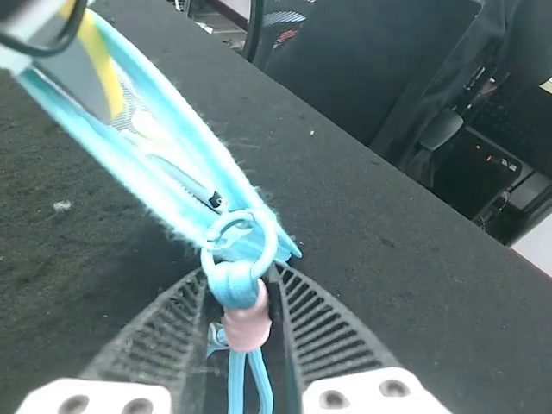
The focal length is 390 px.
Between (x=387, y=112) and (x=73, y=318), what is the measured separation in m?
0.62

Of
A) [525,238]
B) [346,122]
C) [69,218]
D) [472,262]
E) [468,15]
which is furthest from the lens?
[525,238]

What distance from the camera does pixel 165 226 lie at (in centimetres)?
29.3

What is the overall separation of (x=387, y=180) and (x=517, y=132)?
3.969 feet

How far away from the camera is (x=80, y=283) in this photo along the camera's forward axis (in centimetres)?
24.3

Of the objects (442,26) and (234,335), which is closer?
(234,335)

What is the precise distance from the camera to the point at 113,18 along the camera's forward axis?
485mm

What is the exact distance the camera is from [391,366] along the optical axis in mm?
84

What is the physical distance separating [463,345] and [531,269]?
154mm

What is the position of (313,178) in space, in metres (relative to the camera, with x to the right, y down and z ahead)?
(0.043, -0.024, 0.387)

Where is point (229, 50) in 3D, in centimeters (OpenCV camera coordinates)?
(-5.4, -20.4, 52.2)

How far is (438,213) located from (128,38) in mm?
405

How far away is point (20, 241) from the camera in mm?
250

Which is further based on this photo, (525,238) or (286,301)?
(525,238)

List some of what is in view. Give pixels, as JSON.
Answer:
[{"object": "blue zip pull cord", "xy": [246, 310]}, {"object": "ring", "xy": [241, 237]}]

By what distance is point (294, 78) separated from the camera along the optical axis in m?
0.73

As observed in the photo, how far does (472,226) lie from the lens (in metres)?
0.41

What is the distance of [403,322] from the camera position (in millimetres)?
300
